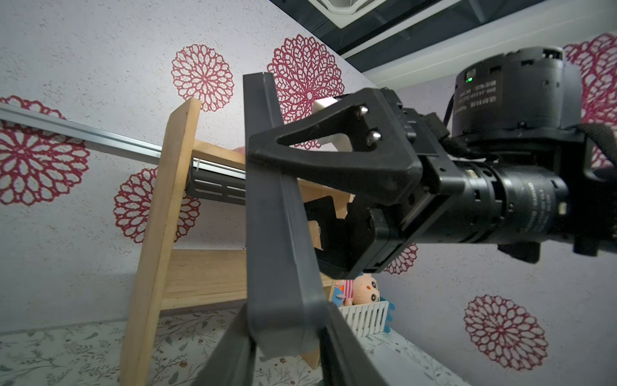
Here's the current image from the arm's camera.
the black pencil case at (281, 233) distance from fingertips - 37 mm
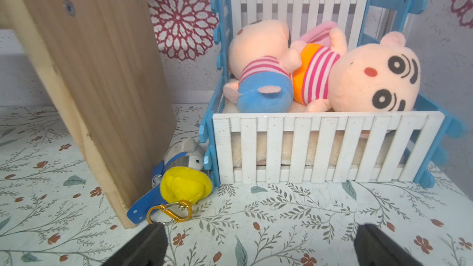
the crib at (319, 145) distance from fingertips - 176 mm
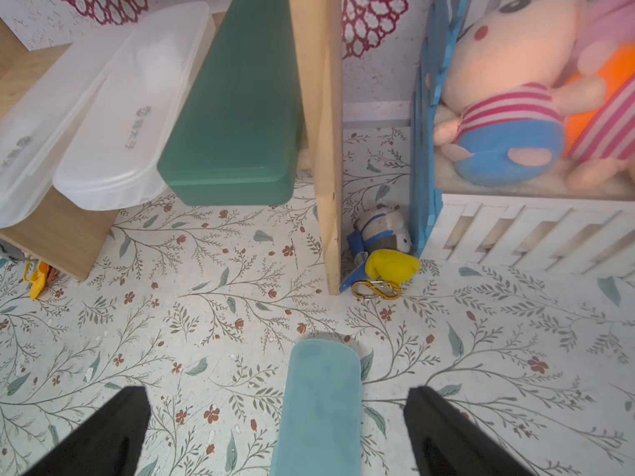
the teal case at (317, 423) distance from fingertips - 210 mm
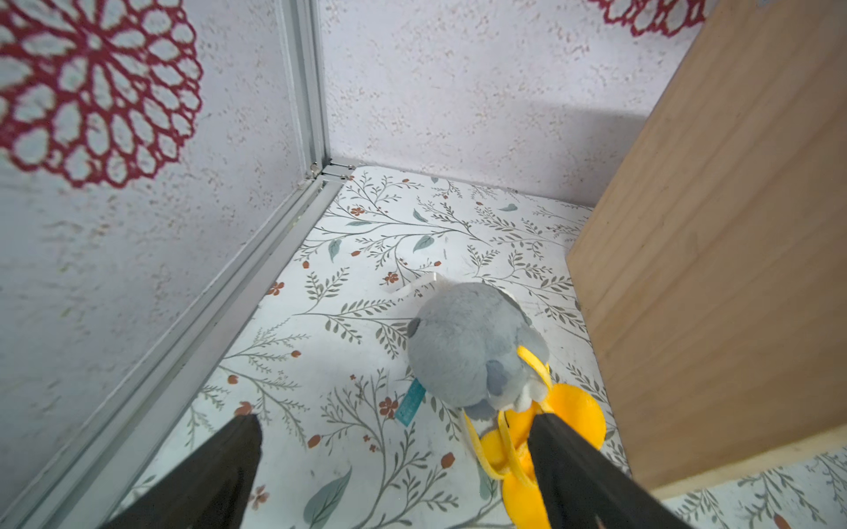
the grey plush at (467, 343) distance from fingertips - 90 mm
